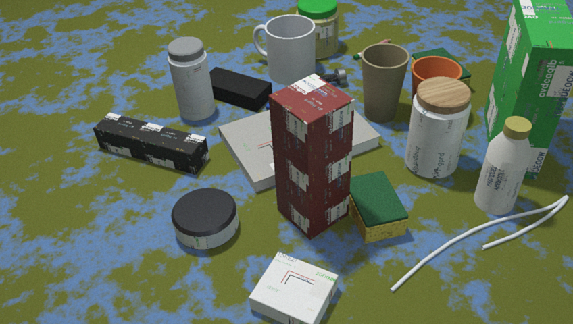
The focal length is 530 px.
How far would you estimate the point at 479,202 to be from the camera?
2.309ft

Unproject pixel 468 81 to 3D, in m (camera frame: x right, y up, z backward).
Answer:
(0.307, 0.136, -0.887)

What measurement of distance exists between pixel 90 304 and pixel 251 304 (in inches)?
7.58

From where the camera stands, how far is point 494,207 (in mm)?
690

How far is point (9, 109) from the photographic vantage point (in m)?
0.93

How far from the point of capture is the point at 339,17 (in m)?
1.12

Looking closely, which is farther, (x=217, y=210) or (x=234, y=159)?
(x=234, y=159)

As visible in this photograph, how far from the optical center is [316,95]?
0.59m

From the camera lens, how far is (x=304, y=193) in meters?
0.63

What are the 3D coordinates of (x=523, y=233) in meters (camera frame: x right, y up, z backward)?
(0.303, -0.091, -0.672)

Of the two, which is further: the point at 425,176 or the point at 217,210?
the point at 425,176

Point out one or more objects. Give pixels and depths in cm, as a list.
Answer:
- bottle (504,167): 64.4 cm
- box (312,153): 58.3 cm
- jar (323,25): 94.7 cm

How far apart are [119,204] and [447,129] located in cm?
46.1

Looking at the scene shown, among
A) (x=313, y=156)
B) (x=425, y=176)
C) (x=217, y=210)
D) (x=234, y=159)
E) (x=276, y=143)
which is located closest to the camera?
(x=313, y=156)

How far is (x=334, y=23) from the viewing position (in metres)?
0.96

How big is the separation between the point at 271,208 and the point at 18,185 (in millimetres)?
383

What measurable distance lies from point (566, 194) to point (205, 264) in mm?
497

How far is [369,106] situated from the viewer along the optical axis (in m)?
0.83
